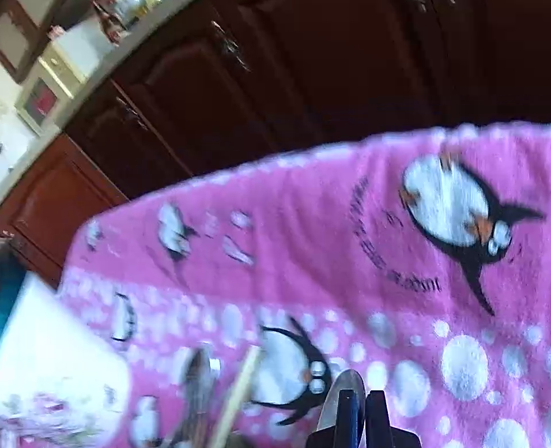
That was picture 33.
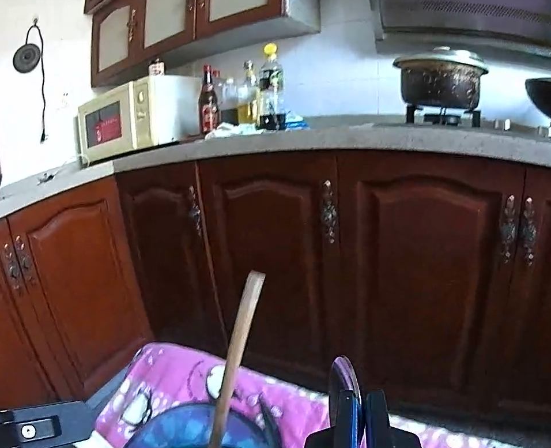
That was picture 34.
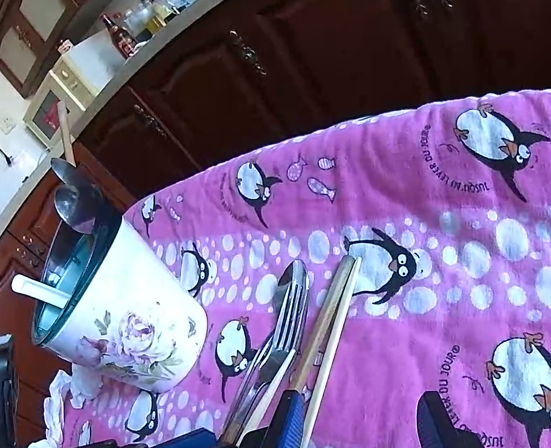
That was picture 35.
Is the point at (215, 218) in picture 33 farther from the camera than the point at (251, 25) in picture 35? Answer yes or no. No.
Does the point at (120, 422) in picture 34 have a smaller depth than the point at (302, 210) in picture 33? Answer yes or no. No.
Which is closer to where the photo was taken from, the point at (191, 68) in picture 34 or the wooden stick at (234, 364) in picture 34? wooden stick at (234, 364) in picture 34
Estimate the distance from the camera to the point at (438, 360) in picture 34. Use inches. 30.7
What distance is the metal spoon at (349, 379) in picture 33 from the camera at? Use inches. 5.1
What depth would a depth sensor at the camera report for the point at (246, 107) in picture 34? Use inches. 46.1
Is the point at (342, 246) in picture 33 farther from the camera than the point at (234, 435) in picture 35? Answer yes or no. No.
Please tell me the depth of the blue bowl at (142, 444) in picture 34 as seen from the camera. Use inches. 7.1
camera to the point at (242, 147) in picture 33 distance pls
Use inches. 38.3
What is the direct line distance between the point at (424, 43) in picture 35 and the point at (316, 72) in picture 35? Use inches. 10.1
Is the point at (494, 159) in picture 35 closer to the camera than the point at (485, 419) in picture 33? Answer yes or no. No.
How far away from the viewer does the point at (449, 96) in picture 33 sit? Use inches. 25.2
